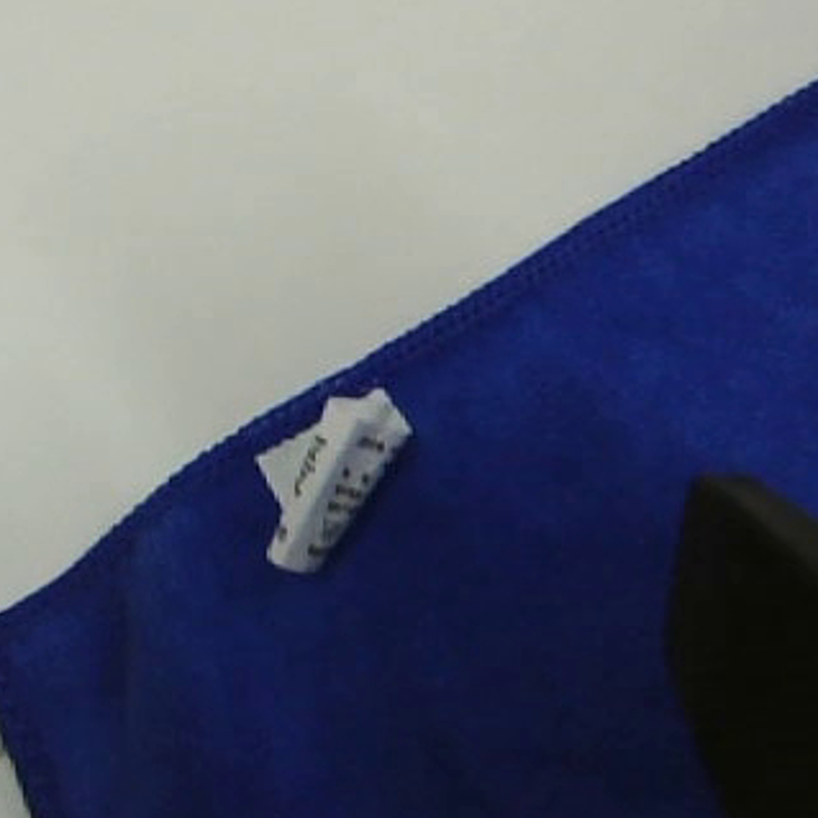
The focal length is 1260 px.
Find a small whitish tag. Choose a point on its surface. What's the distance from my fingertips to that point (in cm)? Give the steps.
Where the fingertips would meet: at (268, 574), depth ≈ 12.1 cm
Small whitish tag: at (321, 475), depth ≈ 21.7 cm
Forward = object depth - fingertip depth = 21.7 - 12.1 = 9.6 cm
Right of the fingertips ≈ 0.9 cm
Down from the fingertips ≈ 0.8 cm
Straight-line distance = √(forward² + right² + down²) = √(9.6² + 0.9² + 0.8²) = 9.7 cm
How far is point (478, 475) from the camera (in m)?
0.212
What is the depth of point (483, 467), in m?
0.213
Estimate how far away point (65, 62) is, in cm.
29.9
